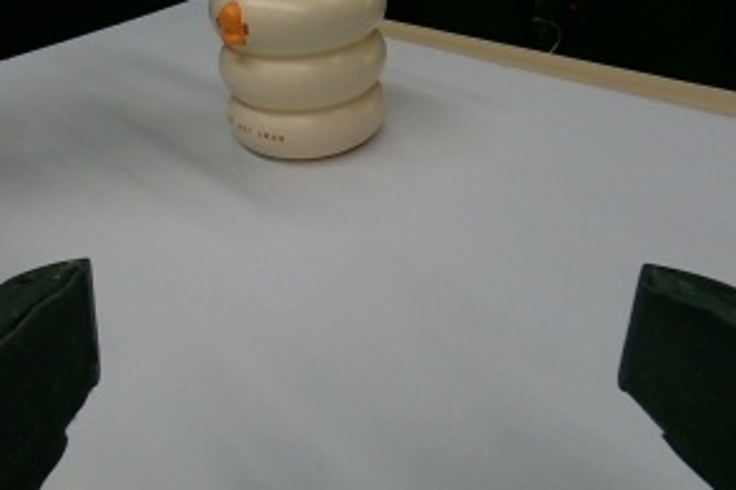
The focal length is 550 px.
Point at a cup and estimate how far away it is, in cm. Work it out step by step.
Location: (302, 54)
Edge pixels: (219, 57), (385, 57)
Span in the image = 385 − 219 = 166 px
Physical span ≈ 9.7 cm
Depth = focal length × physical span ÷ span in the image = 550 × 9.7 ÷ 166 = 32.1 cm
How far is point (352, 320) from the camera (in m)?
0.230
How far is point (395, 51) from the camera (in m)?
0.468
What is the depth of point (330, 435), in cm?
18.8
